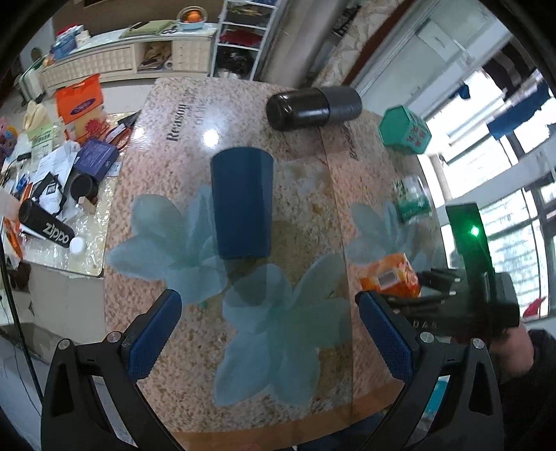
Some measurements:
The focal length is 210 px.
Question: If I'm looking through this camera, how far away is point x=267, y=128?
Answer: Approximately 32.6 cm

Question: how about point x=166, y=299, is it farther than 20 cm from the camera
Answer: No

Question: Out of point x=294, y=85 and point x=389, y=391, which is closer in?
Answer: Point x=389, y=391

